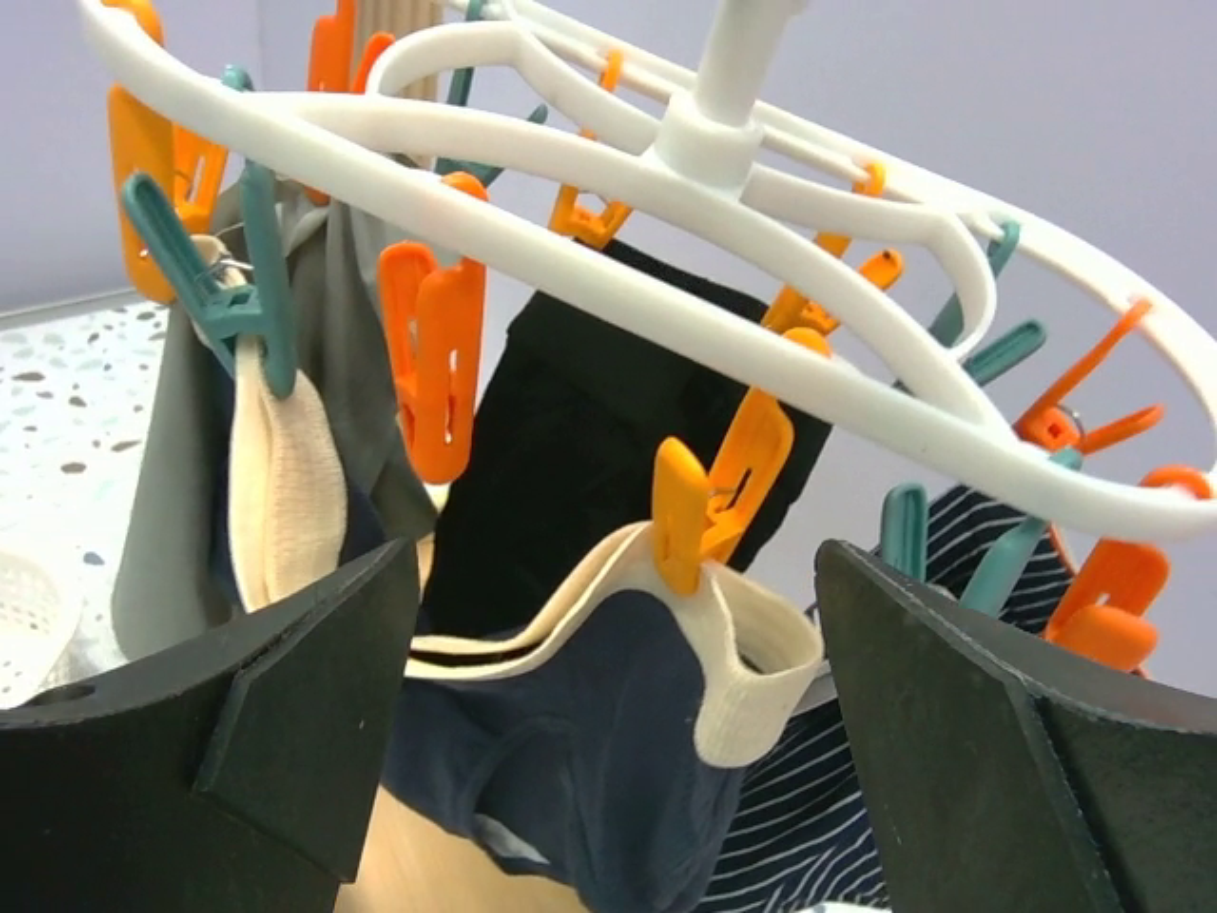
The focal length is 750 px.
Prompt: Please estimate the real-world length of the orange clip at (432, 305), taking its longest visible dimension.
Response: That's around 0.056 m.

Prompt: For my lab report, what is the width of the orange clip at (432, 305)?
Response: The orange clip at (432, 305): about 0.020 m.

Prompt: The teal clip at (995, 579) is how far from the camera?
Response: I'd say 0.164 m.

